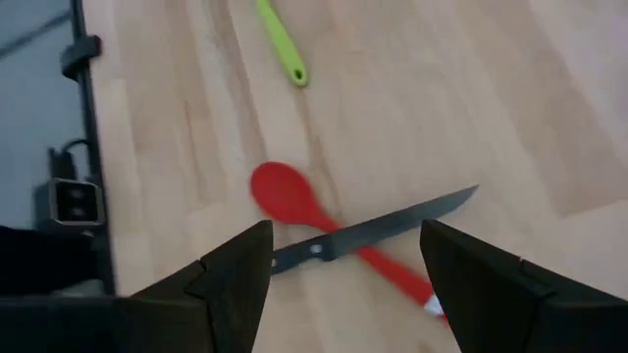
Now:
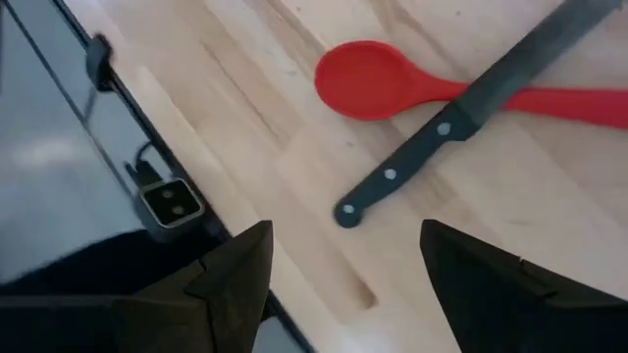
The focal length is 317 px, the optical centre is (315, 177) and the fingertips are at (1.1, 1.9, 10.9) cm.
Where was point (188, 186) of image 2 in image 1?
[99, 194]
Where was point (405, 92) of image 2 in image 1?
[303, 214]
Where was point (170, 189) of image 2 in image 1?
[81, 190]
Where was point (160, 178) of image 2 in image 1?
[75, 177]
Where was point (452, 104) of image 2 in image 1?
[327, 236]
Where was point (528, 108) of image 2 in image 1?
[366, 259]
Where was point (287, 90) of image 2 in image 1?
[229, 169]
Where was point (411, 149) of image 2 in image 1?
[292, 252]
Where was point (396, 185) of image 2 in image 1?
[274, 272]
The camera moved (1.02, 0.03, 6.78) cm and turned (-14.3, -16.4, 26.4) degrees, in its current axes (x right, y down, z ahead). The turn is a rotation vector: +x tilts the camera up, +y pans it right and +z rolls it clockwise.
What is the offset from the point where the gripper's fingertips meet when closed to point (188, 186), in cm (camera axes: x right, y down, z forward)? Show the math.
In image 1: (99, 194)
Lens distortion: small
With the camera's turn undone = (99, 194) rotated by (14.3, 16.4, -26.4) degrees = (221, 182)
Disparity in x = 221 - 188 = 33 px
Pixels from centre = 221 - 315 = -94 px
Depth = (focal length × move right - pixels from centre × move ahead) / disparity = (317 × 1.02 - (-94) × 6.78) / 33 = (323.34 - (-637.32)) / 33 = 960.66 / 33 = 29.1 cm
Right of the camera = (x - centre x) × depth / focal length = (188 - 315) × 29.1 / 317 = -11.7 cm
Down from the camera = (y - centre y) × depth / focal length = (186 - 177) × 29.1 / 317 = 0.8 cm
Offset = (right, down, depth) - fingertips = (-11.7, 0.8, 29.1) - (1.1, 1.9, 10.9) = (-12.8, -1.1, 18.2) cm
Would the fingertips close on that exact spot? no
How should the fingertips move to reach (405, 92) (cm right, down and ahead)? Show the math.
In image 1: (303, 214)
Lens distortion: small
With the camera's turn undone = (303, 214) rotated by (14.3, 16.4, -26.4) degrees = (393, 117)
Disparity in y = 117 - 92 = 25 px
Pixels from centre = 117 - 177 = -60 px
Depth = (focal length × move down - pixels from centre × move ahead) / disparity = (317 × 0.03 - (-60) × 6.78) / 25 = (9.51 - (-406.8)) / 25 = 416.31 / 25 = 16.7 cm
Right of the camera = (x - centre x) × depth / focal length = (405 - 315) × 16.7 / 317 = 4.7 cm
Down from the camera = (y - centre y) × depth / focal length = (92 - 177) × 16.7 / 317 = -4.5 cm
Offset = (right, down, depth) - fingertips = (4.7, -4.5, 16.7) - (1.1, 1.9, 10.9) = (3.6, -6.4, 5.8) cm
Would the fingertips close on that exact spot? no
